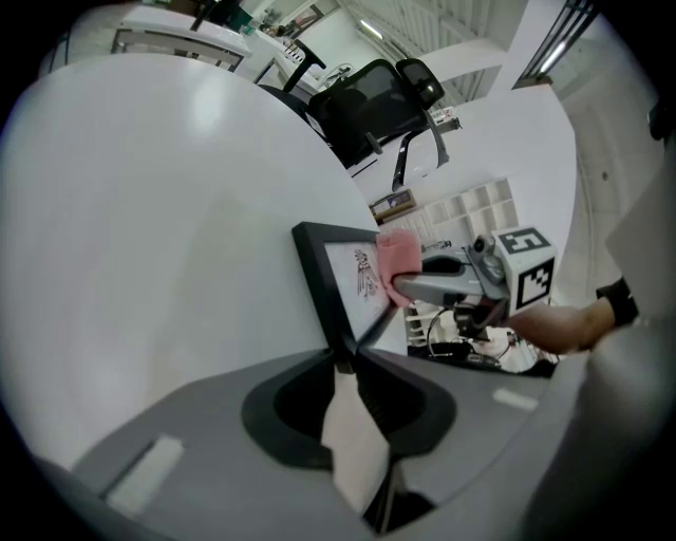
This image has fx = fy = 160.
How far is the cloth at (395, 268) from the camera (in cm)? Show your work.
Actual span ~ 5.3 cm
Endpoints: (378, 270), (421, 266)
Apparent span = sqrt((421 - 378)**2 + (270 - 266)**2) = 43 px
Depth = focal length * actual span / apparent span = 160 * 5.3 / 43 = 19.7 cm
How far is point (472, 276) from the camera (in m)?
0.16
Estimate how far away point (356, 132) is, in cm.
76.4
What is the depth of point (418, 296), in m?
0.18
